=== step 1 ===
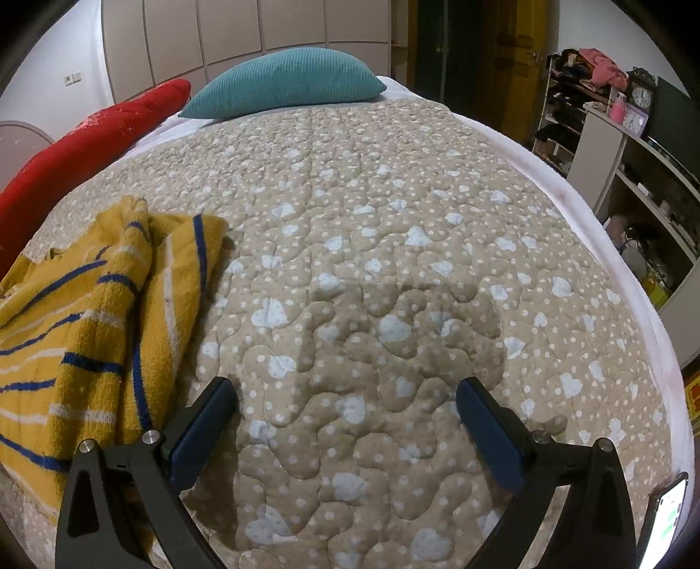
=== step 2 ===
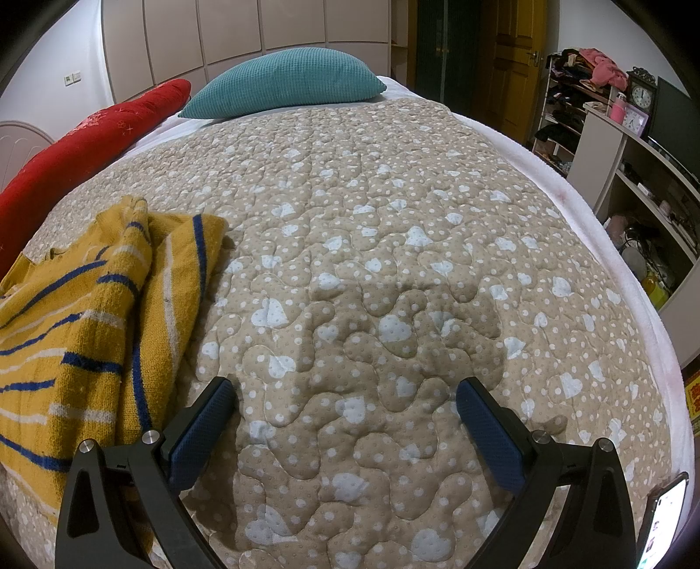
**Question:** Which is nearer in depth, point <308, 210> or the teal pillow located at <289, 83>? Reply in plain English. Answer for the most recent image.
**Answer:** The nearer one is point <308, 210>.

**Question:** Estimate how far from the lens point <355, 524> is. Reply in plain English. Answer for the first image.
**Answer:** Estimated at 83 millimetres.

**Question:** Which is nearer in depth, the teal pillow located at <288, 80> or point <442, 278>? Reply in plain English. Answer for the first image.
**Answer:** It looks like point <442, 278> is nearer.

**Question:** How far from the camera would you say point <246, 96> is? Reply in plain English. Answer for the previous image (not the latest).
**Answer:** It's about 412 millimetres away.

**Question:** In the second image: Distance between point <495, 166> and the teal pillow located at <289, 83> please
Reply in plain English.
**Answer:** They're about 429 millimetres apart.

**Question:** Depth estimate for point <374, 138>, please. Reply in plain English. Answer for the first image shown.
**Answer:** It's roughly 297 millimetres from the lens.

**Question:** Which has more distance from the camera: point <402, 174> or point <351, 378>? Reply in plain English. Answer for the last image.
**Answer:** Point <402, 174>, it's more distant.

